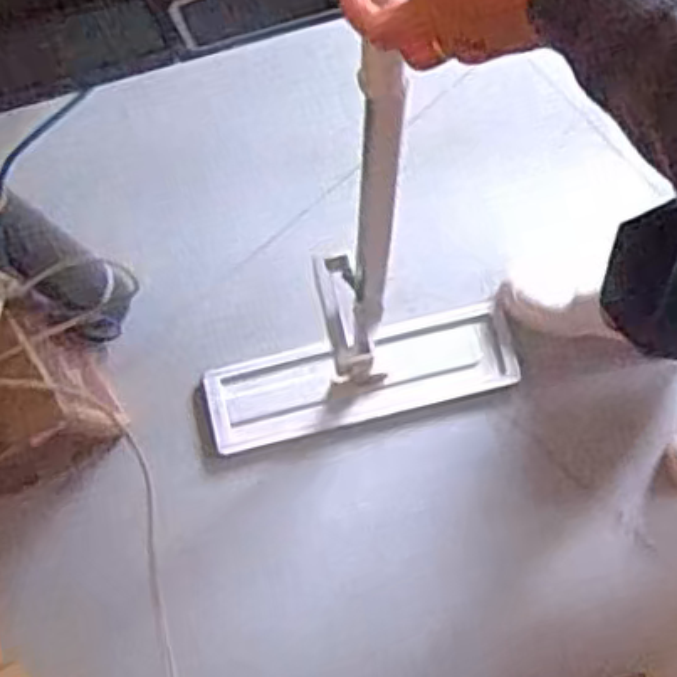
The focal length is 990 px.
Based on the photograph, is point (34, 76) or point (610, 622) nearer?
point (34, 76)

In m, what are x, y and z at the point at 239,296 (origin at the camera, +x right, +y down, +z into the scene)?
(-0.124, -0.054, 1.267)

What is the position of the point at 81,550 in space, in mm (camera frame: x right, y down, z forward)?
(-294, 242, 1170)

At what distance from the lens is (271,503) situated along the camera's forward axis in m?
1.228

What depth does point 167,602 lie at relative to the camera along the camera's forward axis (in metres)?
1.195

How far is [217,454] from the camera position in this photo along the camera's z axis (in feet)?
4.033

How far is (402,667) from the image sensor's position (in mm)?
1223

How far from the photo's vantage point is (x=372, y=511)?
1.241m

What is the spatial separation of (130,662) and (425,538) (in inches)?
14.77

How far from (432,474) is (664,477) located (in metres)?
0.283

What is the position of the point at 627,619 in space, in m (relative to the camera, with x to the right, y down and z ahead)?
(0.353, 0.340, 1.207)

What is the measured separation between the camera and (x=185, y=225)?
48.73 inches

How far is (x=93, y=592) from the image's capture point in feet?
3.842

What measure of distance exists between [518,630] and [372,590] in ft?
0.609

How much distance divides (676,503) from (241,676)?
560 millimetres

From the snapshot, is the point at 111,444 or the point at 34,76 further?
the point at 111,444

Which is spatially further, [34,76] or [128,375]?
[128,375]

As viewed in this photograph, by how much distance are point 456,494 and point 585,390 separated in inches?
8.13

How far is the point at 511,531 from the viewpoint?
4.051 feet

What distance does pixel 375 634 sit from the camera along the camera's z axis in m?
1.231

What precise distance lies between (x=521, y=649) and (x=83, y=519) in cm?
54.9
